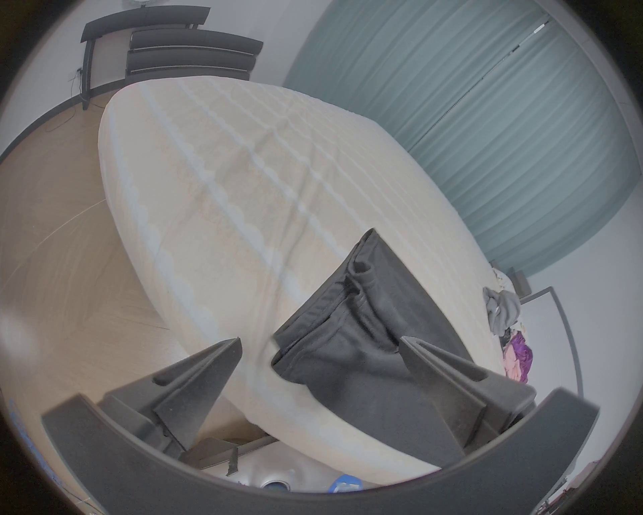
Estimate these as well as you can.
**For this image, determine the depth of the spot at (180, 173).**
The depth is 14.0 cm.

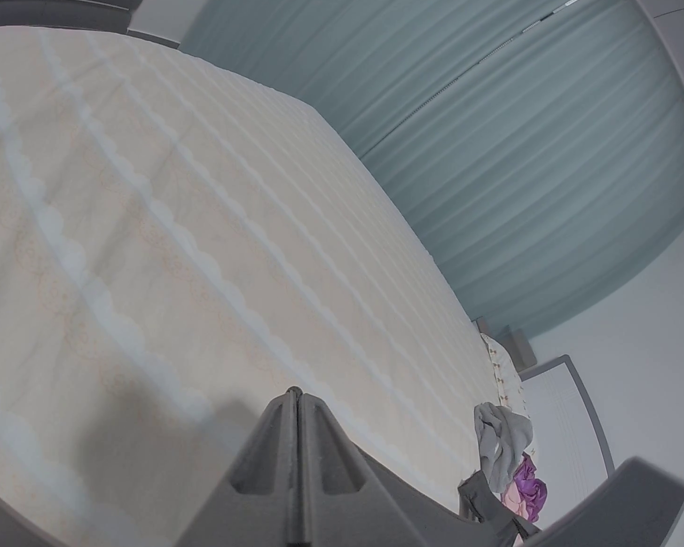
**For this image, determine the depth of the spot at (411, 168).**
The depth is 132.1 cm.

